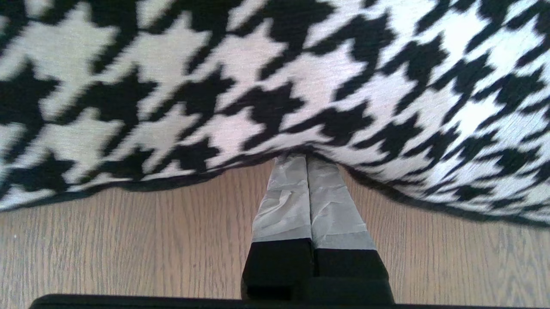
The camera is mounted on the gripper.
(1) Compared to pixel <213, 234>, how much farther from the lens is pixel <475, 228>?
Solution: 67 mm.
(2) camera to pixel <70, 215> distance pls
Solution: 258 mm.
(3) At what distance from the camera does pixel <397, 254> appear?
Solution: 336 mm.
(4) From the camera, how far is pixel <114, 247>?
Solution: 266 mm.
